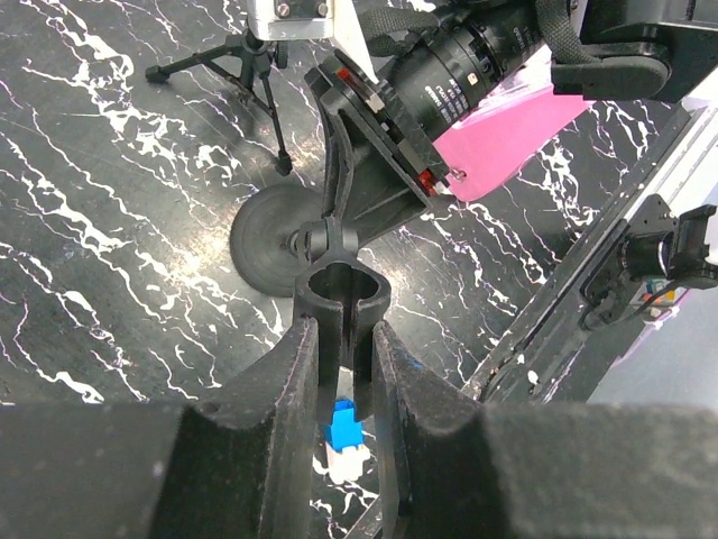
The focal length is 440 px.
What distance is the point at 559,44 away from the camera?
22.7 cm

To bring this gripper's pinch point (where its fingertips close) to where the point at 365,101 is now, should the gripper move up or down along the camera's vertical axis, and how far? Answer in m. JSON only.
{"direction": "up", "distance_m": 0.109}

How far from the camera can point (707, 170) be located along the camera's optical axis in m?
0.666

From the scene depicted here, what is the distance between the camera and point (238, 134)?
45.1 cm

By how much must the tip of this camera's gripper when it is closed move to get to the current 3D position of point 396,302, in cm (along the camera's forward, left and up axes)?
(34.9, -5.4, -1.5)

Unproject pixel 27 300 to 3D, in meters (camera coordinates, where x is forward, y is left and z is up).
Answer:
(0.388, 0.289, -0.024)

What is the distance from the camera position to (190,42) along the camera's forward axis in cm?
43.9

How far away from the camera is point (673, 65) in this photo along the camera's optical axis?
220 mm

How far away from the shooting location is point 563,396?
22.24 inches

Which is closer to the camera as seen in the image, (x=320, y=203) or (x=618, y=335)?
(x=320, y=203)

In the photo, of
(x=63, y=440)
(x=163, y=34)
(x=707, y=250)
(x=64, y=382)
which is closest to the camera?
(x=63, y=440)

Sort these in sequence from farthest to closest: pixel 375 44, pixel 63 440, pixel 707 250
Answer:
pixel 707 250, pixel 375 44, pixel 63 440

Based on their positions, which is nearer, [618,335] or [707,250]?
[707,250]

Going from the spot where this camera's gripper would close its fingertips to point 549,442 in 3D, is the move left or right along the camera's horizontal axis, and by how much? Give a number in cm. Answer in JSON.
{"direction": "right", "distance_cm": 1.7}

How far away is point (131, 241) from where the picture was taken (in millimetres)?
416

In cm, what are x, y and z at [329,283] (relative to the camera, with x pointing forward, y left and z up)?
(15.9, 0.8, -0.4)

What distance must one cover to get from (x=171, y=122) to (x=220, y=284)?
0.167m

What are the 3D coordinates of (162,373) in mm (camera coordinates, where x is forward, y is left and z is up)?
(420, 181, -96)

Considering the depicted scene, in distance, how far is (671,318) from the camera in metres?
0.630

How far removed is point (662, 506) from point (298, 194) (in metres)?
0.453

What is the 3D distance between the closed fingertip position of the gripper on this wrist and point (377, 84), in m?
0.147

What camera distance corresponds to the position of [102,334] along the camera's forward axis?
0.406 metres

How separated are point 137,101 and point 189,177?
0.087m

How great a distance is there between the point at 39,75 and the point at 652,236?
0.704 m

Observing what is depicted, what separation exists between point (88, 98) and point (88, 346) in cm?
23.2

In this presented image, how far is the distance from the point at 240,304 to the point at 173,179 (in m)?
0.140
